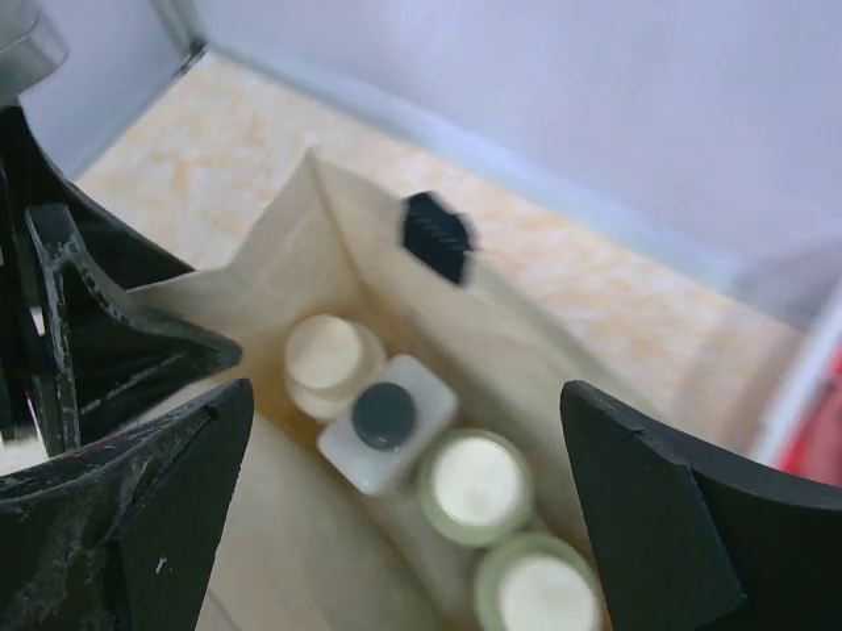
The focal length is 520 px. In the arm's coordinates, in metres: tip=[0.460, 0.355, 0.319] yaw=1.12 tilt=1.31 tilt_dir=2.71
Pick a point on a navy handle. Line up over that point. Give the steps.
Navy handle: pixel (434, 237)
Spot straight below the gripper: (423, 470)
Error right in the picture ≈ 0.008 m
Error up in the picture ≈ 0.080 m
Picture right, in the arm's axes = (cos(yaw), sin(yaw)) = (cos(1.12), sin(1.12)) = (0.436, 0.900)
Picture up, in the arm's axes = (-sin(yaw), cos(yaw)) = (-0.900, 0.436)
Move = error right * picture right + error up * picture up = 0.008 * (0.436, 0.900) + 0.080 * (-0.900, 0.436) = (-0.069, 0.042) m
Target = tip + move = (0.460, 0.355) + (-0.069, 0.042) = (0.391, 0.397) m
Distance to move = sqrt((-0.069)^2 + 0.042^2) = 0.081 m
Already lined up (within 0.02 m)? 0.081 >= 0.02, so no
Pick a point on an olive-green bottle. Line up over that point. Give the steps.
Olive-green bottle: pixel (475, 484)
Spot straight below the gripper: (423, 470)
Error right in the picture ≈ 0.028 m
Error up in the picture ≈ -0.008 m
Picture right, in the arm's axes = (cos(yaw), sin(yaw)) = (cos(1.12), sin(1.12)) = (0.436, 0.900)
Picture up, in the arm's axes = (-sin(yaw), cos(yaw)) = (-0.900, 0.436)
Move = error right * picture right + error up * picture up = 0.028 * (0.436, 0.900) + (-0.008) * (-0.900, 0.436) = (0.019, 0.022) m
Target = tip + move = (0.460, 0.355) + (0.019, 0.022) = (0.479, 0.377) m
Distance to move = sqrt(0.019^2 + 0.022^2) = 0.029 m
Already lined up (within 0.02 m)? 0.029 >= 0.02, so no
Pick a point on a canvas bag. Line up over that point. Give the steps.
Canvas bag: pixel (275, 264)
Spot straight below the gripper: (423, 470)
Error right in the picture ≈ -0.071 m
Error up in the picture ≈ 0.088 m
Picture right, in the arm's axes = (cos(yaw), sin(yaw)) = (cos(1.12), sin(1.12)) = (0.436, 0.900)
Picture up, in the arm's axes = (-sin(yaw), cos(yaw)) = (-0.900, 0.436)
Move = error right * picture right + error up * picture up = -0.071 * (0.436, 0.900) + 0.088 * (-0.900, 0.436) = (-0.110, -0.026) m
Target = tip + move = (0.460, 0.355) + (-0.110, -0.026) = (0.350, 0.329) m
Distance to move = sqrt((-0.110)^2 + (-0.026)^2) = 0.113 m
Already lined up (within 0.02 m)? 0.113 >= 0.02, so no
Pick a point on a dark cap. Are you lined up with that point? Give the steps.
Dark cap: pixel (382, 418)
Spot straight below the gripper: (423, 470)
Error right in the picture ≈ -0.021 m
Error up in the picture ≈ 0.022 m
Picture right, in the arm's axes = (cos(yaw), sin(yaw)) = (cos(1.12), sin(1.12)) = (0.436, 0.900)
Picture up, in the arm's axes = (-sin(yaw), cos(yaw)) = (-0.900, 0.436)
Move = error right * picture right + error up * picture up = -0.021 * (0.436, 0.900) + 0.022 * (-0.900, 0.436) = (-0.029, -0.009) m
Target = tip + move = (0.460, 0.355) + (-0.029, -0.009) = (0.431, 0.346) m
Distance to move = sqrt((-0.029)^2 + (-0.009)^2) = 0.030 m
Lined up (within 0.02 m)? 0.030 >= 0.02, so no
